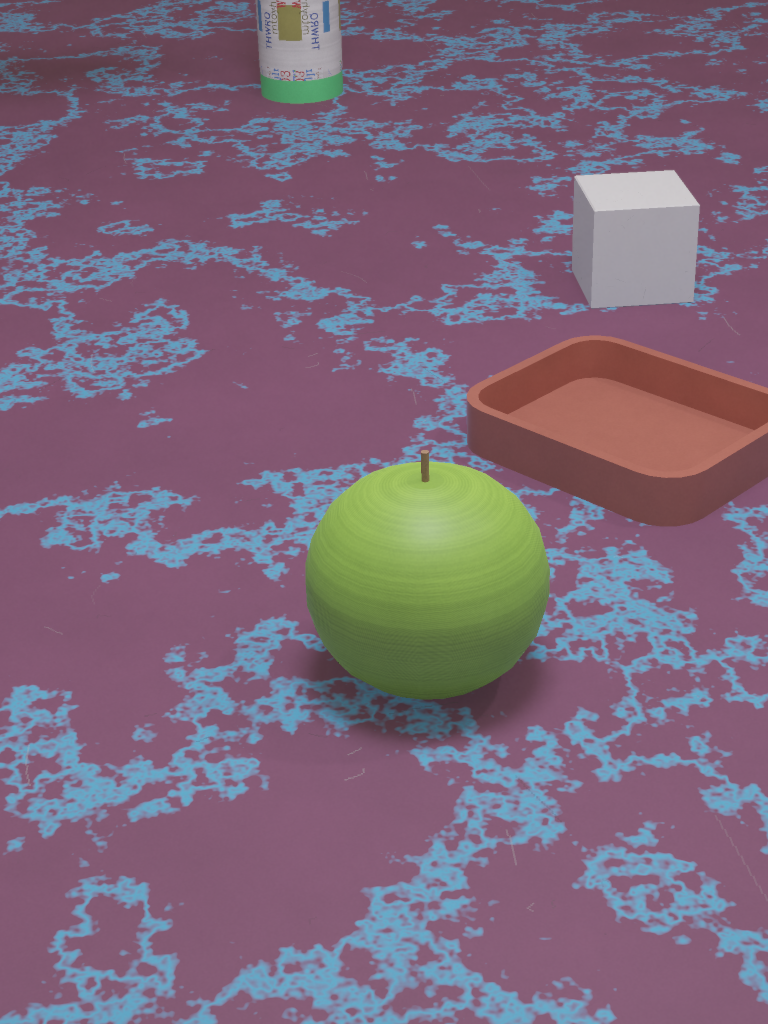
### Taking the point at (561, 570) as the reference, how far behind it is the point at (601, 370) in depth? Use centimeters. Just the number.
13.1

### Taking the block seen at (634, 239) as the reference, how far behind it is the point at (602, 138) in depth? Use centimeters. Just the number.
24.6

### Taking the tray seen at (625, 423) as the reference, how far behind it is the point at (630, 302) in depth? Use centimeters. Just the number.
11.3

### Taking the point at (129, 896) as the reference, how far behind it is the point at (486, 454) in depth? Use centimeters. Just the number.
21.9

